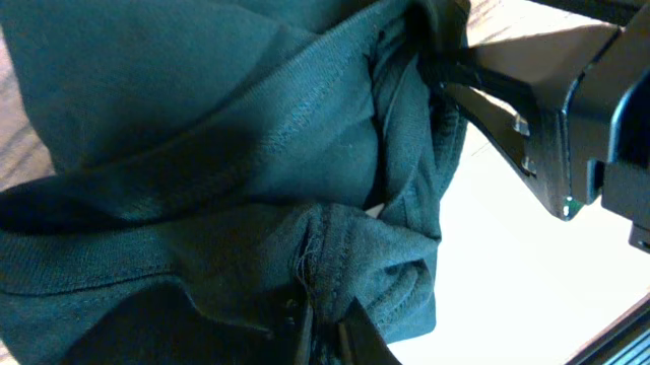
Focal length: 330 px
What planar move lines the claw up with the black garment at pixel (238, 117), no forward motion? -> Left 3.6 cm, up 3.6 cm.
How far ahead of the fingertips, along the gripper's axis, is the black garment? -> 6.6 cm.
